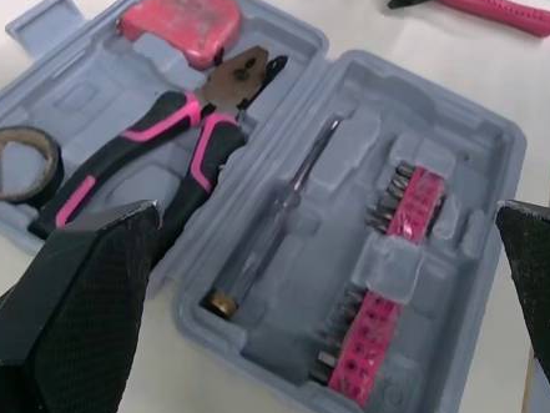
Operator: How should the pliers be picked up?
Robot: Grip them by the padded handles, keeping clear of the jaws.
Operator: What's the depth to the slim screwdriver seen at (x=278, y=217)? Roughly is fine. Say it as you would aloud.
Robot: Twenty-three centimetres
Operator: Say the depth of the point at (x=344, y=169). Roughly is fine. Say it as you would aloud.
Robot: Twenty-five centimetres
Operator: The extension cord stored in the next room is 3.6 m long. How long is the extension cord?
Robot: 3.6 m
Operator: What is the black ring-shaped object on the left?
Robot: It looks like a roll of black tape.
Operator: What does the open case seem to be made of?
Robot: It seems to be made of molded grey plastic.
